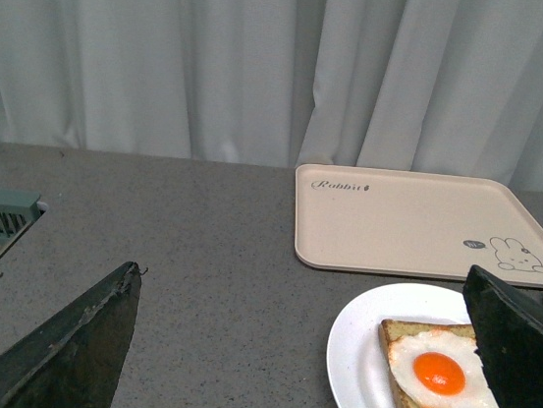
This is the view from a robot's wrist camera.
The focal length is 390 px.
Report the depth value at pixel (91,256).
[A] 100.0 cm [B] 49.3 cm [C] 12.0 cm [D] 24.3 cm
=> [B]
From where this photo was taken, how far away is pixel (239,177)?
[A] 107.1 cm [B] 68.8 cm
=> [B]
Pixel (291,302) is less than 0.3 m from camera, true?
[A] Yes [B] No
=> [B]
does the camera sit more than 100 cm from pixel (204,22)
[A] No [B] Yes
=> [A]
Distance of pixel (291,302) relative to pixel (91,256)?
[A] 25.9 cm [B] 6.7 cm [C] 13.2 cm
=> [A]
